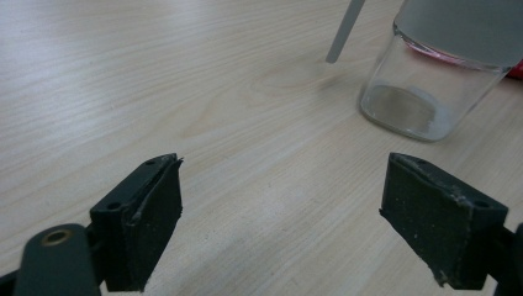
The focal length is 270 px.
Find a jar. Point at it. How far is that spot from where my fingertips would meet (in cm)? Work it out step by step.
Where the fingertips would meet: at (284, 165), depth ~ 11.4 cm
Jar: at (432, 68), depth ~ 17.5 cm
Ahead = object depth - fingertip depth = 17.5 - 11.4 = 6.1 cm
Right of the fingertips ~ 10.3 cm
Down from the fingertips ~ -6.0 cm
Total distance = sqrt(ahead**2 + right**2 + down**2) = sqrt(6.1**2 + 10.3**2 + (-6.0)**2) = 13.4 cm
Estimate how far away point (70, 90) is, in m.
0.20
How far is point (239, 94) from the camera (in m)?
0.22
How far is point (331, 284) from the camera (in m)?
0.13
